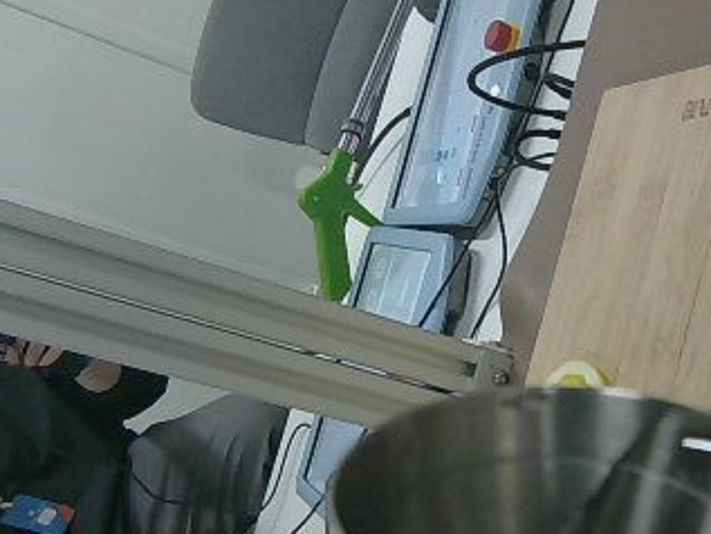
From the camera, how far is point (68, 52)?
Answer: 2.423 meters
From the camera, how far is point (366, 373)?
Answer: 0.582 meters
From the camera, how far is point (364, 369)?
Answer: 0.585 meters
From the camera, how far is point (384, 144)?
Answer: 1.233 meters
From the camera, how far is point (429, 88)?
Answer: 1.133 meters
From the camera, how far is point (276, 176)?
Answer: 2.586 meters
